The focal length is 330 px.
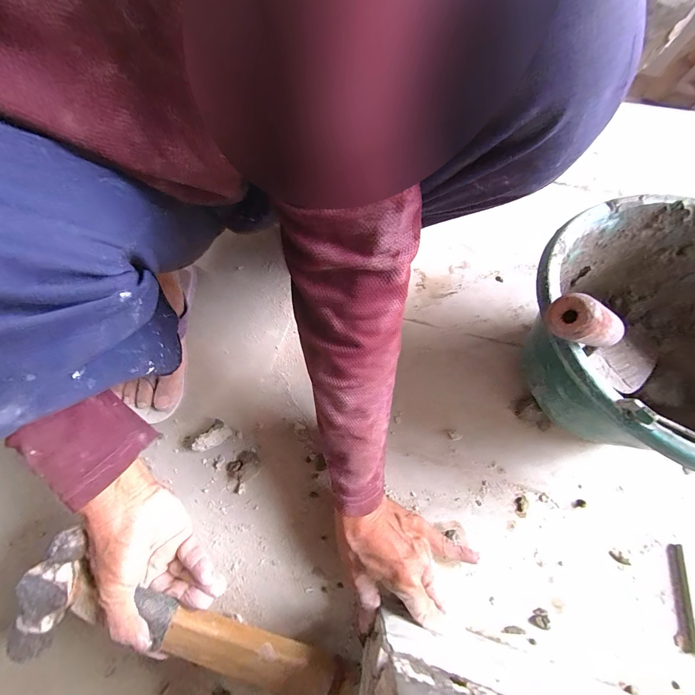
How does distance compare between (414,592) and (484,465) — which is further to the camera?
(484,465)

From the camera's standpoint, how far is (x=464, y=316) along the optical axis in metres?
0.489

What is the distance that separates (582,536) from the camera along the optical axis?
1.210 feet

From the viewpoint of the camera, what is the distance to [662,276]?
1.237ft

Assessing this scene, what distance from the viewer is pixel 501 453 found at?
40.5cm

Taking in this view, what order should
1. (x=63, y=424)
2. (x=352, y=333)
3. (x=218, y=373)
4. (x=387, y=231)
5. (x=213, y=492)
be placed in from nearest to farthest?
(x=387, y=231), (x=352, y=333), (x=63, y=424), (x=213, y=492), (x=218, y=373)

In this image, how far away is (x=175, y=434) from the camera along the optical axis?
1.398ft

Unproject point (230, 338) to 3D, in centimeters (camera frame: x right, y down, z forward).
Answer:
(-16.8, -1.3, 47.7)

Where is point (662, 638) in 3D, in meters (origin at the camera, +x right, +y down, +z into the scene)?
(0.315, 0.291, 0.331)

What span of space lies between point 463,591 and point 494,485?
115 mm

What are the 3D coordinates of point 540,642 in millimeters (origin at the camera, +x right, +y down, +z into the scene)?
(192, 293, 329)

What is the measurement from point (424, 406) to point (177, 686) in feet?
1.262

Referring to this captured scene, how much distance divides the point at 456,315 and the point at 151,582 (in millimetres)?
470

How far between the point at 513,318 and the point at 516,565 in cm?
31.5

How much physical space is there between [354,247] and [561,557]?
0.400 meters

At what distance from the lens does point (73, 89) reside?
0.519ft

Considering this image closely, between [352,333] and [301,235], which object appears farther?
[352,333]

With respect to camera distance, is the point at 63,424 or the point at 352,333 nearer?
the point at 352,333

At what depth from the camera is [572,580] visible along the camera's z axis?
1.154ft

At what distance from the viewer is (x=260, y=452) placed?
0.415 meters

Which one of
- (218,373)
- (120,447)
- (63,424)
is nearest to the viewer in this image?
(63,424)

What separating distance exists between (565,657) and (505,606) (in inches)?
2.43

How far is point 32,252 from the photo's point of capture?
13.0 cm
